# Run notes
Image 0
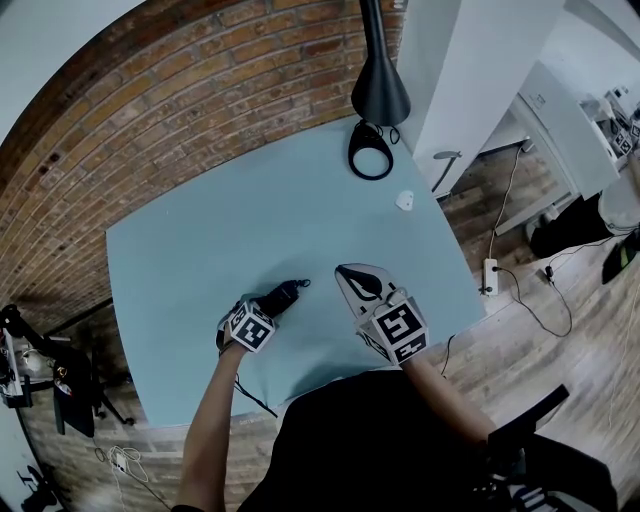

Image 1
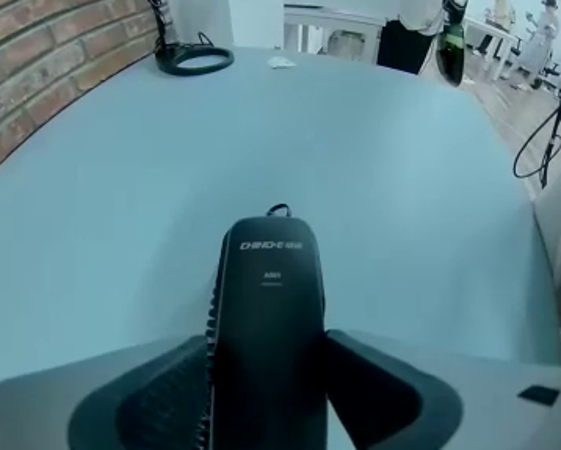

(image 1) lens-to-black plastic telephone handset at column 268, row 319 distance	10 cm
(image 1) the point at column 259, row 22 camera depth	59 cm
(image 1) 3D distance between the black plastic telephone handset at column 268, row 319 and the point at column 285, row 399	4 cm
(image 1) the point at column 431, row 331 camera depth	15 cm
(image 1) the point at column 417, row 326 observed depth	15 cm
